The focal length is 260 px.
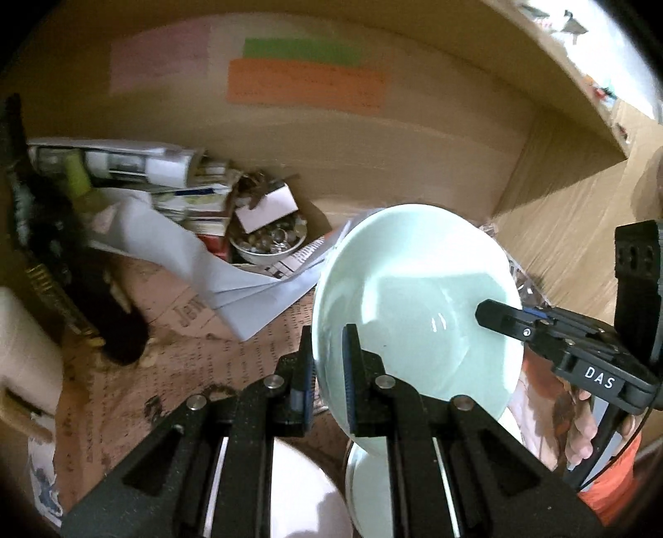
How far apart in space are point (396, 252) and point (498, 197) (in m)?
0.493

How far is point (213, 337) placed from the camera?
258 millimetres

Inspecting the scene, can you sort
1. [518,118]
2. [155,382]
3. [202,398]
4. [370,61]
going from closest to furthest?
[202,398]
[155,382]
[370,61]
[518,118]

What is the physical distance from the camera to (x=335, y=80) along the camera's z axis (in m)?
0.278

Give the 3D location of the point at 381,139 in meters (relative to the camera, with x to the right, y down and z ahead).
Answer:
(0.077, -0.198, 0.352)

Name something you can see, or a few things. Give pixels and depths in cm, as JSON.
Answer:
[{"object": "orange note", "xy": [305, 85], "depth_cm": 27.7}]

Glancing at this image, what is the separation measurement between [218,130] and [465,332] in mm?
369

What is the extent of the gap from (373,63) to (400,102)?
0.245 feet

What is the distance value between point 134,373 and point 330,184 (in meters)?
0.386

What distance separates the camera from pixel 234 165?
1.102 ft

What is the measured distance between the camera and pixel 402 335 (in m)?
0.144

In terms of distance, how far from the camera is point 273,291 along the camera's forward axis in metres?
0.322

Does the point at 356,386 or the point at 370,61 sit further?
the point at 370,61

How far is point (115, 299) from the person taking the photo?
7.61 inches

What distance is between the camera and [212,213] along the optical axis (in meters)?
0.257

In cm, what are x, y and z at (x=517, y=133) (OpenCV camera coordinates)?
(37.8, -27.2, 35.8)

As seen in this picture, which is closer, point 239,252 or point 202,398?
point 202,398

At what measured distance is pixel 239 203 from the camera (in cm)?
30.0
